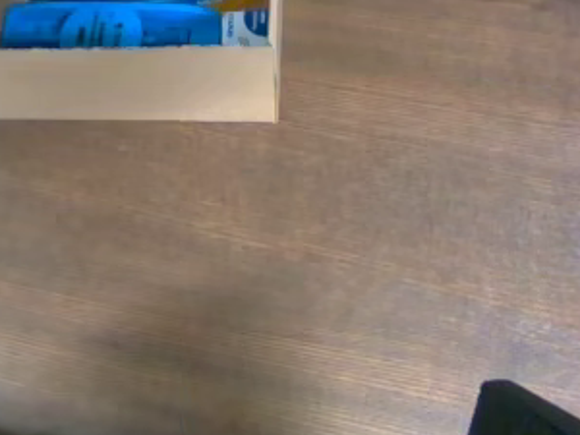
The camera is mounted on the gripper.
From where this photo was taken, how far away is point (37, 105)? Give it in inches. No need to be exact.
I'd estimate 14 inches.

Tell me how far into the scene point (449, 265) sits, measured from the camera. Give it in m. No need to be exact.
Looks like 0.38 metres.

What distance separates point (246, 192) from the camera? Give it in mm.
About 383 millimetres from the camera.

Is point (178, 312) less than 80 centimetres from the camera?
Yes

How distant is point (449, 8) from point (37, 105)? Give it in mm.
I get 265 millimetres.

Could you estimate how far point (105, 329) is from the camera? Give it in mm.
About 365 millimetres from the camera.

